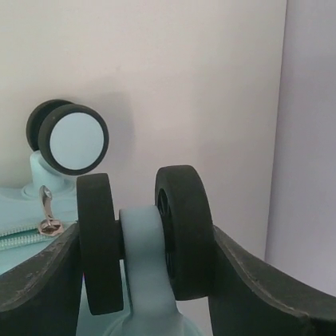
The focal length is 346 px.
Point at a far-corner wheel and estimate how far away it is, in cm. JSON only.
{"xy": [183, 232], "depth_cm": 12.8}
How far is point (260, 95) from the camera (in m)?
0.389
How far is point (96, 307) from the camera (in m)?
0.127
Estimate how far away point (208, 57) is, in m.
0.342
